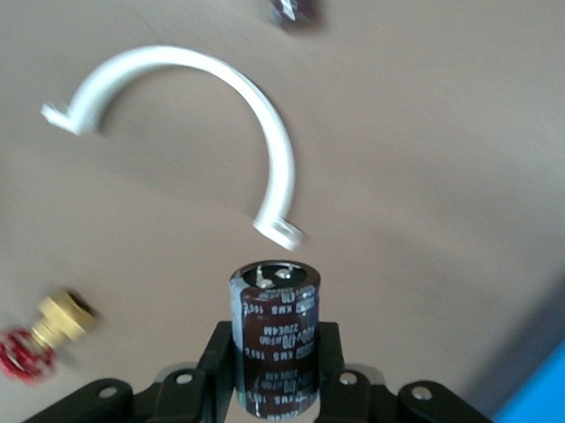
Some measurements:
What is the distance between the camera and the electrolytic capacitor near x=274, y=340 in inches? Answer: 5.2 inches
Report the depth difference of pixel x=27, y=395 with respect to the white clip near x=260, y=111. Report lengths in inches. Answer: 5.6 inches
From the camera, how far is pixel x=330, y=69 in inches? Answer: 11.2 inches
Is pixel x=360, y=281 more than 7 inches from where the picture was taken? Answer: yep
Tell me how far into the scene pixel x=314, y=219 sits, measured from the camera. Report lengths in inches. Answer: 12.5 inches
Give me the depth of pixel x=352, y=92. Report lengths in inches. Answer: 11.2 inches
